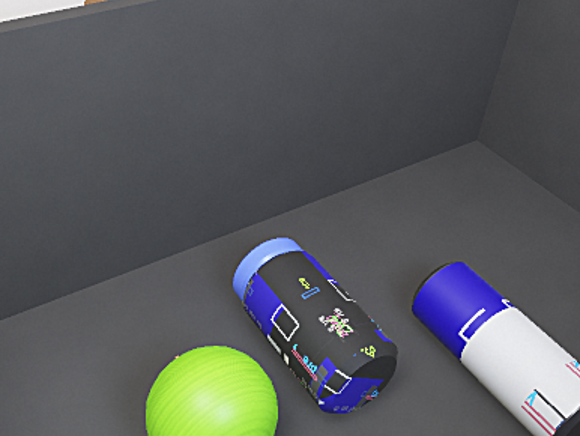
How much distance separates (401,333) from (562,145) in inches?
9.66

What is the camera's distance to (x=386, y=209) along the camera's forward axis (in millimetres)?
628

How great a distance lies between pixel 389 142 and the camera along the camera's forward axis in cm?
64.0

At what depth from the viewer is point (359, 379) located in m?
0.439

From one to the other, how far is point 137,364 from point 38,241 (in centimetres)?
10.9

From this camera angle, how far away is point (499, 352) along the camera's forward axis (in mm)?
460

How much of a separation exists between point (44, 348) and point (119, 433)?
90 mm

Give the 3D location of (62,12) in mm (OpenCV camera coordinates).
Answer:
(-132, -119, 400)

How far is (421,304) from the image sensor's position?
503 mm

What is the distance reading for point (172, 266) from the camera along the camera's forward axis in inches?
21.85

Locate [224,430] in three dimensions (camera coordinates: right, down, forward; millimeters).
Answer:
(-35, 114, 378)

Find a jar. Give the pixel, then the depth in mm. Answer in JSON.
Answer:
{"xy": [314, 327], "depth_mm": 445}

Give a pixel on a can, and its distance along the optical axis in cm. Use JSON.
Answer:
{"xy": [511, 357], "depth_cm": 45.5}

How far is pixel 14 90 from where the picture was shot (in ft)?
1.320

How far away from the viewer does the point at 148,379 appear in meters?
0.474
